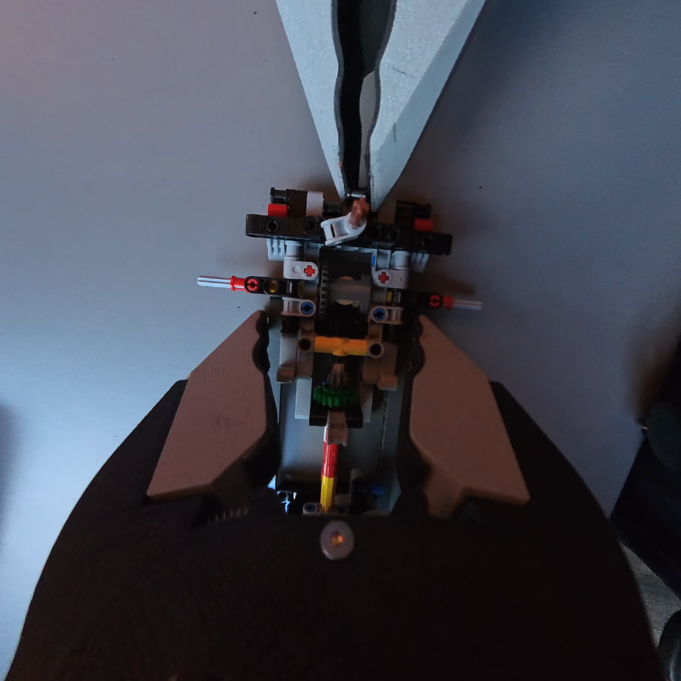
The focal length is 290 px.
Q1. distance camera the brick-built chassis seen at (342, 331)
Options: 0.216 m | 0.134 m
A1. 0.134 m

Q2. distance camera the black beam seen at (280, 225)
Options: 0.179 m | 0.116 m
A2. 0.116 m

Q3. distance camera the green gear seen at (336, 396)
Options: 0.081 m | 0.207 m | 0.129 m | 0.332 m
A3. 0.129 m

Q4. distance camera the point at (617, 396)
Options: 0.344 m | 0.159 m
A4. 0.159 m

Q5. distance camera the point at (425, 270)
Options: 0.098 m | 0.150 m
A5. 0.150 m

